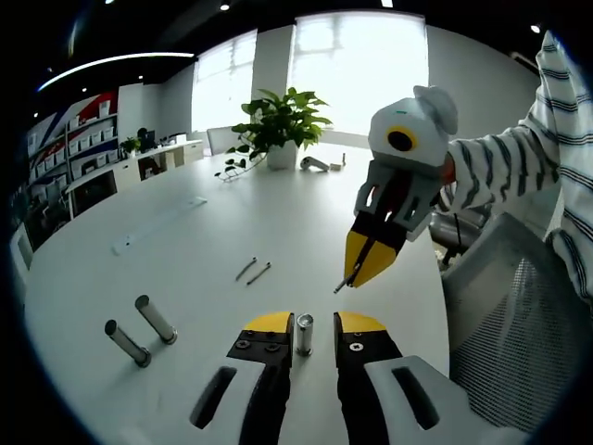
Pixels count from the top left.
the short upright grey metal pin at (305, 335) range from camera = 14.6 cm
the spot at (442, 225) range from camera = 102.7 cm
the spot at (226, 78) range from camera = 247.4 cm
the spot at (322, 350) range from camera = 17.7 cm
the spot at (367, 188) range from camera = 18.8 cm
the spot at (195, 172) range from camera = 75.1 cm
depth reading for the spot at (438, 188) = 15.6 cm
